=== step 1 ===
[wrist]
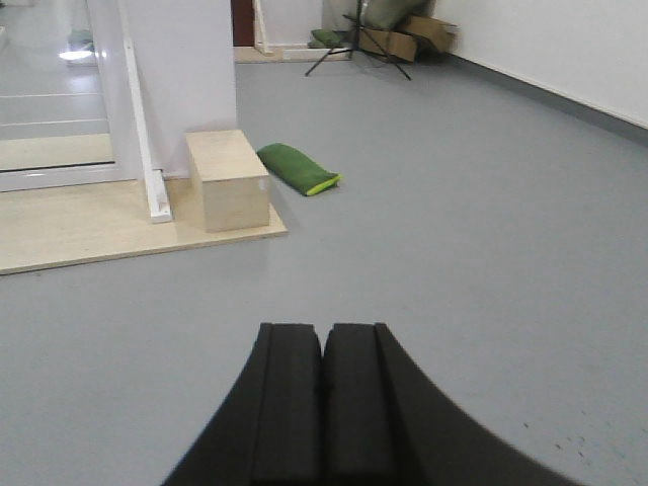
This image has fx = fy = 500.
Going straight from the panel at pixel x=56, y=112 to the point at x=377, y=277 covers 139 centimeters.
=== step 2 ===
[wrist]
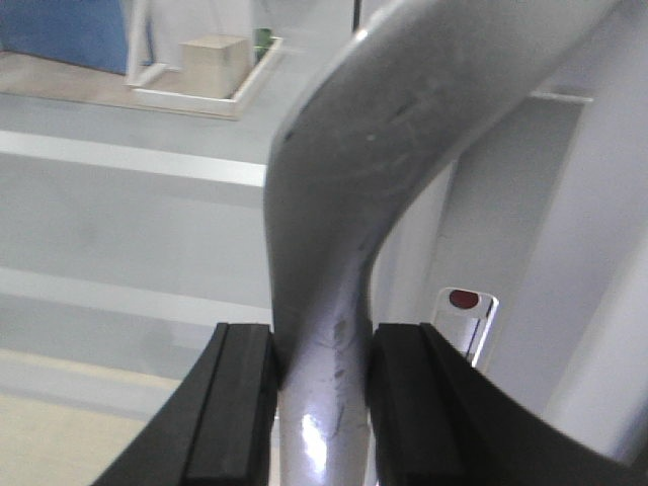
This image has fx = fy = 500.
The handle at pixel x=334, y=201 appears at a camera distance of 8 centimeters.
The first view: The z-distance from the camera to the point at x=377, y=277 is 164 centimeters.
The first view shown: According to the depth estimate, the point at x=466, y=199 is 215 centimeters from the camera.
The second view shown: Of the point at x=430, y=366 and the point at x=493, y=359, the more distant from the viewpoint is the point at x=493, y=359.
